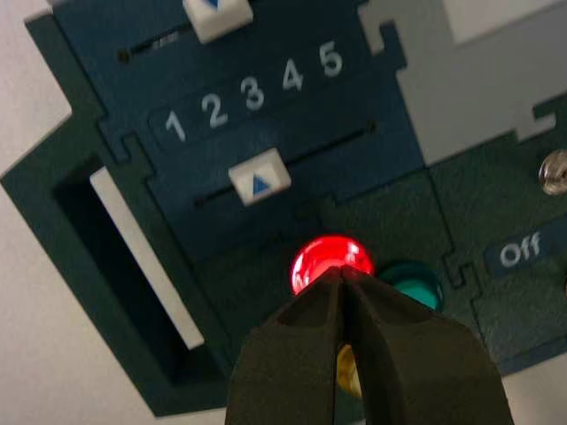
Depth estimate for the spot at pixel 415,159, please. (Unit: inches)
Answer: 5.6 in
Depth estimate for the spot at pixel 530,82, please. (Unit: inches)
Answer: 5.3 in
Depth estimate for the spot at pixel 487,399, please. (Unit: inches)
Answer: 2.6 in
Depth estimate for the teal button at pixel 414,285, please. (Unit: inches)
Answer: 5.8 in
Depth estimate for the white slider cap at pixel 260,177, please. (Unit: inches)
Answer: 5.1 in
